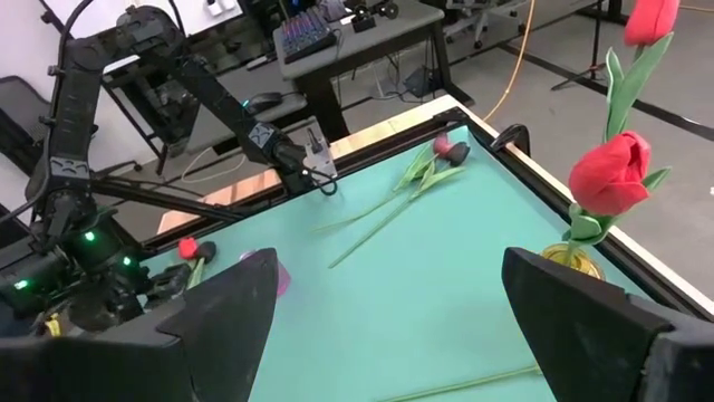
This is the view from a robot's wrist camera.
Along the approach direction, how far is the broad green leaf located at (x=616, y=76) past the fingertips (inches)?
Roughly 8.5 inches
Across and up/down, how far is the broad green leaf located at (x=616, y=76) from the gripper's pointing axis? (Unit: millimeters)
196 millimeters to the right and 47 millimeters up
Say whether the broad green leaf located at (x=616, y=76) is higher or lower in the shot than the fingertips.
Higher
